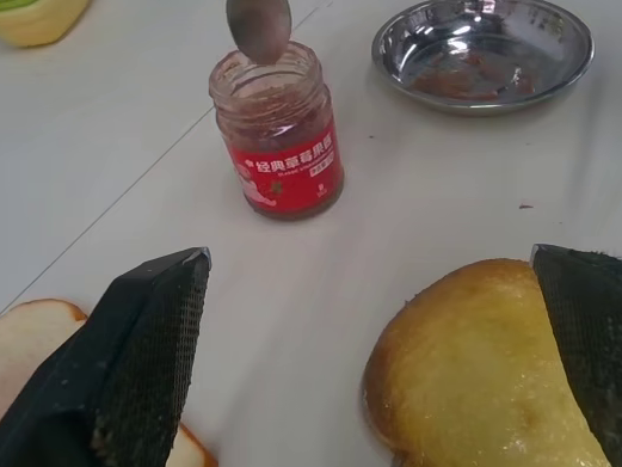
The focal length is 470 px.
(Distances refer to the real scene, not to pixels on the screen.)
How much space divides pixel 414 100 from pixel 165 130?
0.17m

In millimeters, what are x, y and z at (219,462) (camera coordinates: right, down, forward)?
(-35, 88, 184)

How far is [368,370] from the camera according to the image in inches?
7.08

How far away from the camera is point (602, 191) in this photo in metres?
0.23

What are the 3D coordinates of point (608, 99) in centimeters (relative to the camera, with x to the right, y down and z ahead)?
(18.3, -8.2, 27.7)

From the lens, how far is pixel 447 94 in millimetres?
304

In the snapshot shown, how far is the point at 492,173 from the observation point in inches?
10.06

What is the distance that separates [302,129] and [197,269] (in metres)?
0.13

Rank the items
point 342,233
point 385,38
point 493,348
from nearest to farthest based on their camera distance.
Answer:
point 493,348 → point 342,233 → point 385,38

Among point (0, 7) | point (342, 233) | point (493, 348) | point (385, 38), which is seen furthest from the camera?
point (0, 7)

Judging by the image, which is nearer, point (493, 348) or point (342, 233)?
point (493, 348)

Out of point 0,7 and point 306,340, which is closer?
point 306,340

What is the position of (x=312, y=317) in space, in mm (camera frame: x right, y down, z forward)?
(1, 38, 218)

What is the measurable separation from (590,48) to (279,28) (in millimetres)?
200

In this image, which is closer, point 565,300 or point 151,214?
point 565,300

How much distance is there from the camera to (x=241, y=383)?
0.666ft

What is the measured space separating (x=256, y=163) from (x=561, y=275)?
0.522 feet

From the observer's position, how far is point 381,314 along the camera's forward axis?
21.2cm

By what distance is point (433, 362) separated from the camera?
0.17 metres

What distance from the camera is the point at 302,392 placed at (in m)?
0.20

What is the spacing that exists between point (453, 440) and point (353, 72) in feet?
0.87

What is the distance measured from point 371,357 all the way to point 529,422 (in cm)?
5.9

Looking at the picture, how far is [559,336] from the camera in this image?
0.299ft
